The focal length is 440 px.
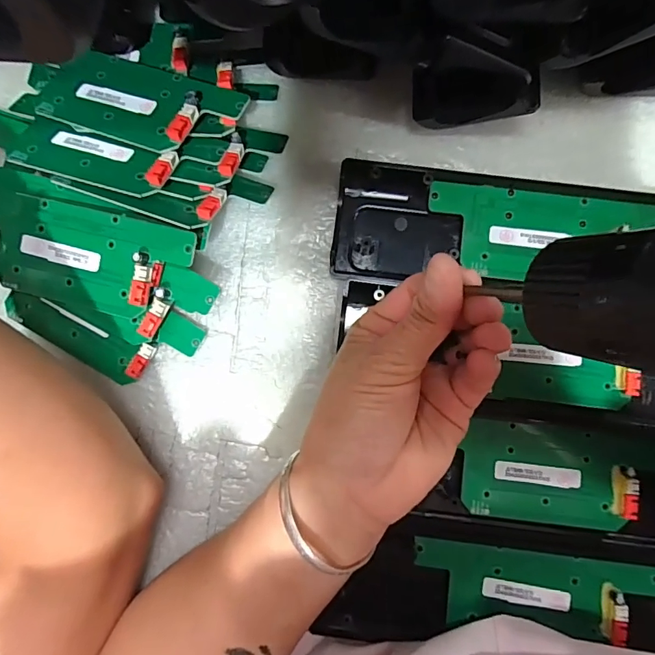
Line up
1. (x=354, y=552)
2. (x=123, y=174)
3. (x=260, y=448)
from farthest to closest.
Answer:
1. (x=260, y=448)
2. (x=123, y=174)
3. (x=354, y=552)

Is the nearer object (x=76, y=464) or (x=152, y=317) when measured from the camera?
(x=76, y=464)

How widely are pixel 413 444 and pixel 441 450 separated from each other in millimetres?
15

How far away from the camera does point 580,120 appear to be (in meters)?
0.272

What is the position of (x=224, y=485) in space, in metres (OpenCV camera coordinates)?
(-0.063, 0.095, 0.269)

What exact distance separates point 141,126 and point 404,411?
208 mm

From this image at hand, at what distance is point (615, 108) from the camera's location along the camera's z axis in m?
0.269

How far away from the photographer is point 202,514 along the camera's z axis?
0.882 ft

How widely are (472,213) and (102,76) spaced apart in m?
0.234

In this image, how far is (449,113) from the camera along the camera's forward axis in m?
0.252

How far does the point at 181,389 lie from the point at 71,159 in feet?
0.475

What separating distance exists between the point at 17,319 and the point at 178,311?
100 millimetres

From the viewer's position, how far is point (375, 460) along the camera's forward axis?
0.575 ft

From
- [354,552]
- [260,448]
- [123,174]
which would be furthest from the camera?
[260,448]

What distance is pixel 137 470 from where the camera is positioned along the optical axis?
0.229m

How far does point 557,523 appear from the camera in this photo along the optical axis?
25.5 centimetres

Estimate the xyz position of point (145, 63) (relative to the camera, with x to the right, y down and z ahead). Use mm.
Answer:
(-112, -162, 266)

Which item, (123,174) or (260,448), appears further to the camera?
(260,448)

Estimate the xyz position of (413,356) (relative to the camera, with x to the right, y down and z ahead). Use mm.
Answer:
(34, 11, 175)

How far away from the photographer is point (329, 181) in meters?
0.276

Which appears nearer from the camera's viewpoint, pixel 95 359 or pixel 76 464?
pixel 76 464

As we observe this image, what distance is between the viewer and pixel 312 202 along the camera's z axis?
0.905 ft

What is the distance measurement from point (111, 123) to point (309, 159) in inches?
4.51
